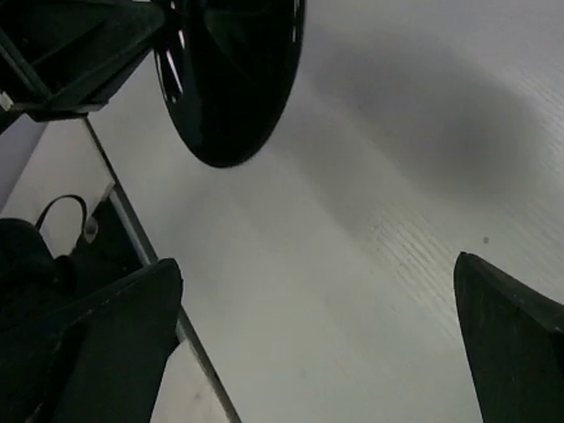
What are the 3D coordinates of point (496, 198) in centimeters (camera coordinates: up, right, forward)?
(0.7, 12.6, 28.7)

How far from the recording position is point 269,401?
0.387 m

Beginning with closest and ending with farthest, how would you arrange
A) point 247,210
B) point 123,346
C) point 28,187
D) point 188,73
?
point 123,346 < point 188,73 < point 247,210 < point 28,187

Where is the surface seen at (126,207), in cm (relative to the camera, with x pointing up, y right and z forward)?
(0.4, -16.3, 55.6)

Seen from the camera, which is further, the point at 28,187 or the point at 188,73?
the point at 28,187

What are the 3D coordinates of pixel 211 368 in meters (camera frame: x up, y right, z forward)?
(-0.133, -0.059, 0.442)

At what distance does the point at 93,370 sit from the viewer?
0.099 metres

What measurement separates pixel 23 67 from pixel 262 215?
0.196 meters

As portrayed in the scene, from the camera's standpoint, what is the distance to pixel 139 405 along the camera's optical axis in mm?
121

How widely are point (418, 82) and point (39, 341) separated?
29.7 centimetres

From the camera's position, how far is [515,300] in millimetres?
101

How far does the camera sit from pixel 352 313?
346mm

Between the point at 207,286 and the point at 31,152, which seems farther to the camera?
the point at 31,152

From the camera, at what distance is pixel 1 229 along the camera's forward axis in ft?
1.444

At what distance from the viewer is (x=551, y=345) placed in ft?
0.265

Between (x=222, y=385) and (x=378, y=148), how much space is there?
9.07 inches

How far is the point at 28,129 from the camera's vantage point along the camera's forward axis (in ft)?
2.266

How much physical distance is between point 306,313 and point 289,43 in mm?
227

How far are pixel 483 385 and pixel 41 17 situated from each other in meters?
0.296

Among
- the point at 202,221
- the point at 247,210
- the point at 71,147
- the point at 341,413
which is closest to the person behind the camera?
the point at 341,413

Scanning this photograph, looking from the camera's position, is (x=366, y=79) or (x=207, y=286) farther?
(x=207, y=286)

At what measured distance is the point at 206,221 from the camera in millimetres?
463

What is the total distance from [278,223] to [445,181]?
5.61 inches
